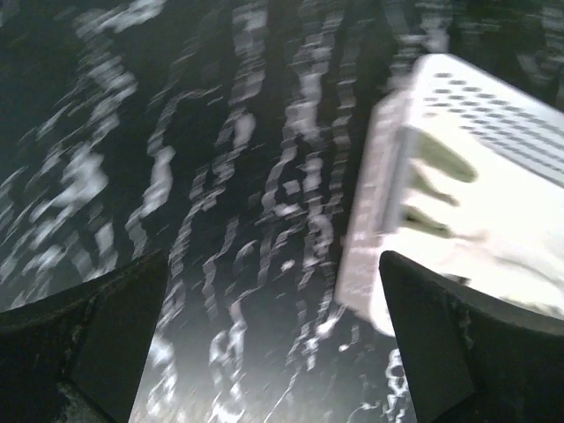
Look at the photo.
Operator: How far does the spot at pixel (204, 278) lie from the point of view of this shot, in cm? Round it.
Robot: 28
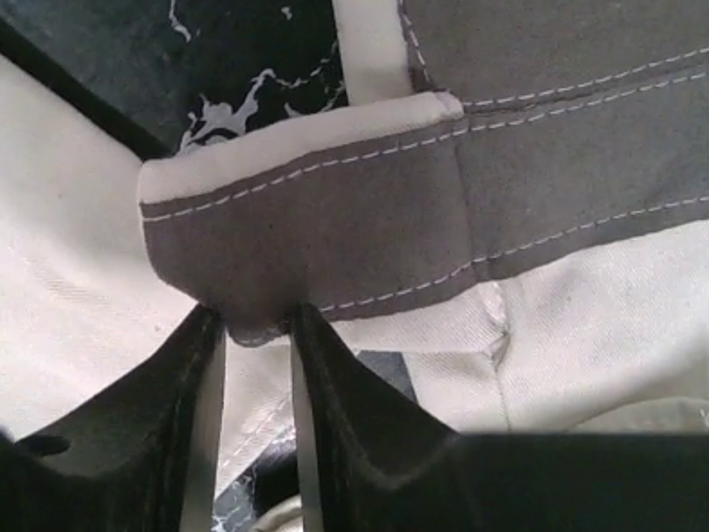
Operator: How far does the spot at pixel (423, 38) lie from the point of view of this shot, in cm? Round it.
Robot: 14
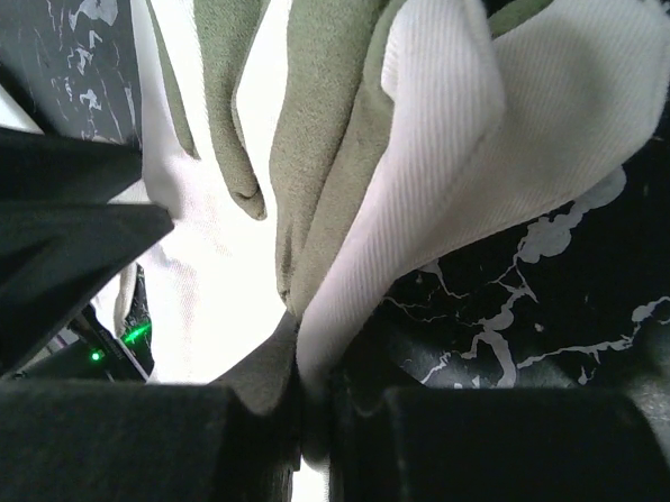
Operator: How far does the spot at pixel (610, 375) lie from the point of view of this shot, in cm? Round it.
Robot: 10
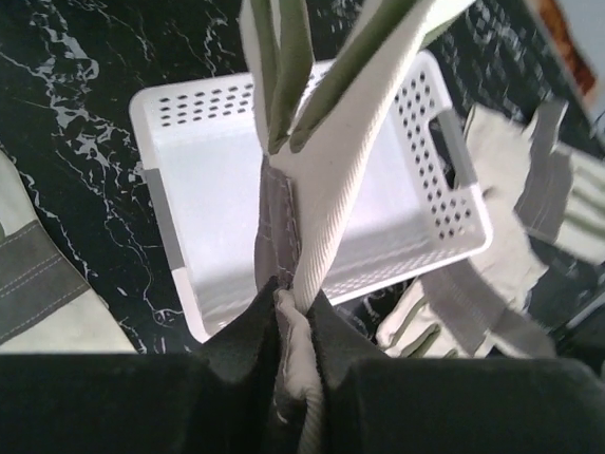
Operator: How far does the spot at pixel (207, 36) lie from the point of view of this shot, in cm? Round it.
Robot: 44
